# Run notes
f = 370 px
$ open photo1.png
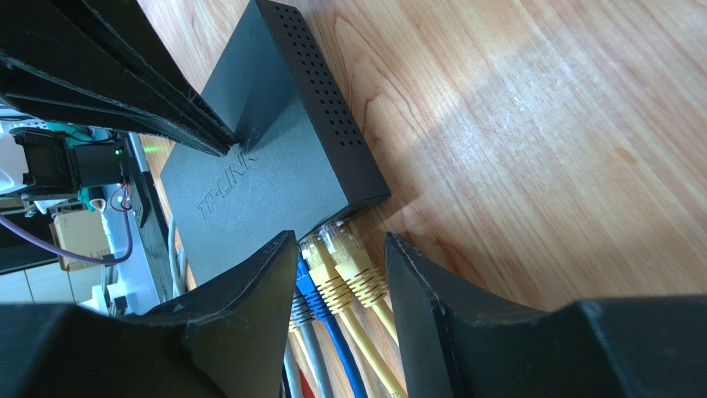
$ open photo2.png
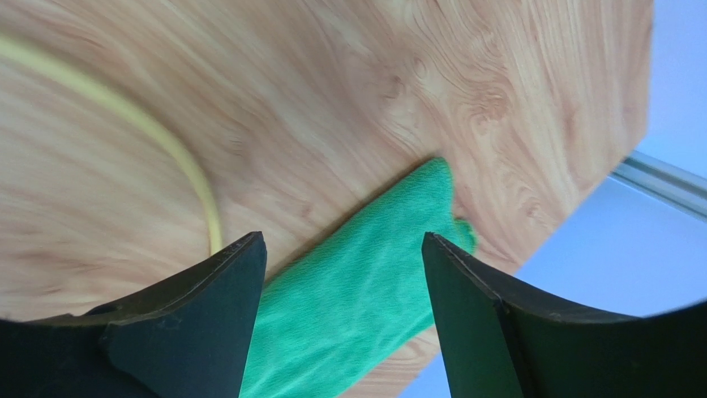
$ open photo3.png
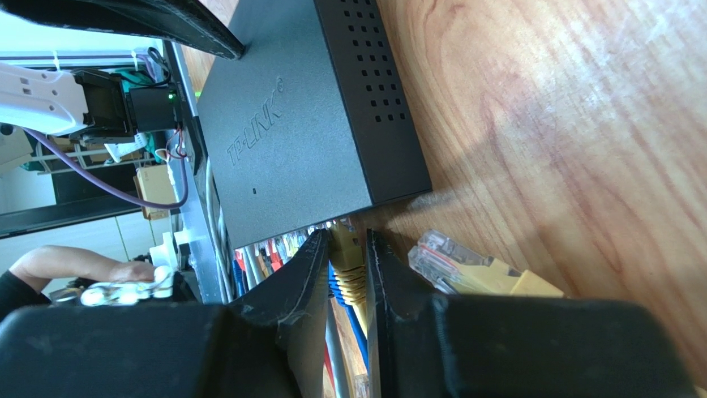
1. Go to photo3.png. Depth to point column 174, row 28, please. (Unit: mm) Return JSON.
{"answer_mm": 144}
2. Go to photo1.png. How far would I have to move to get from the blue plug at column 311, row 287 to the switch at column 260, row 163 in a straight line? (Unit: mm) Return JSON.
{"answer_mm": 62}
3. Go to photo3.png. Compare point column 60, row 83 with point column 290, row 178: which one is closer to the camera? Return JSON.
{"answer": "point column 290, row 178"}
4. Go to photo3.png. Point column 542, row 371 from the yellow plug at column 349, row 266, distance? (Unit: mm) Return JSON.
{"answer_mm": 105}
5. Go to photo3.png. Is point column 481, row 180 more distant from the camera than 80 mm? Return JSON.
{"answer": true}
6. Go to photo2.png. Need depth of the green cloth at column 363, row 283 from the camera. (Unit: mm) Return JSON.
{"answer_mm": 235}
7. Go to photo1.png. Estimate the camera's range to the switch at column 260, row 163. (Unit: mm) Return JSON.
{"answer_mm": 169}
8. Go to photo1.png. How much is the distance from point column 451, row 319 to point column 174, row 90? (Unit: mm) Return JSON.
{"answer_mm": 130}
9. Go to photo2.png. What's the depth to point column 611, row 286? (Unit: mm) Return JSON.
{"answer_mm": 390}
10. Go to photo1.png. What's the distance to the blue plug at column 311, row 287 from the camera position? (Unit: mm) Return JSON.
{"answer_mm": 167}
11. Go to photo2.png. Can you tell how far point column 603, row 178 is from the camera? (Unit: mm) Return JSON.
{"answer_mm": 400}
